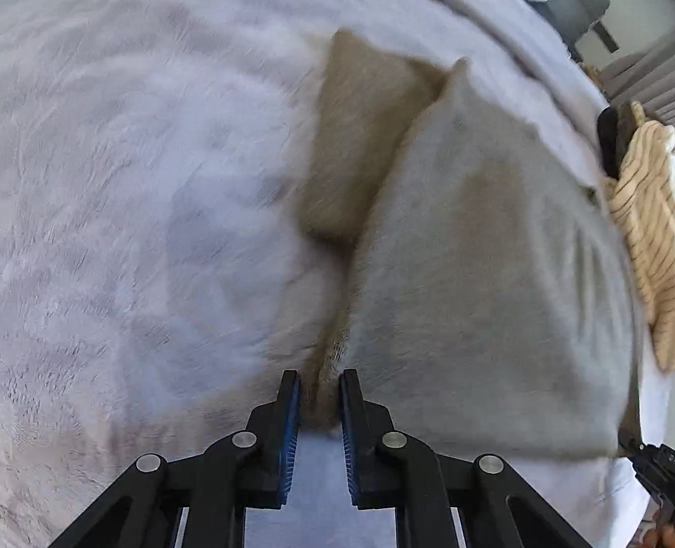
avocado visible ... no
depth to the surface at (107, 434) ... 0.08 metres
the surface at (205, 155) to the surface at (230, 323) straight line ... 0.08 metres
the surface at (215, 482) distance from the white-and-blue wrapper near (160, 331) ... can't see any white-and-blue wrapper
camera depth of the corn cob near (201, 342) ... no corn cob in view
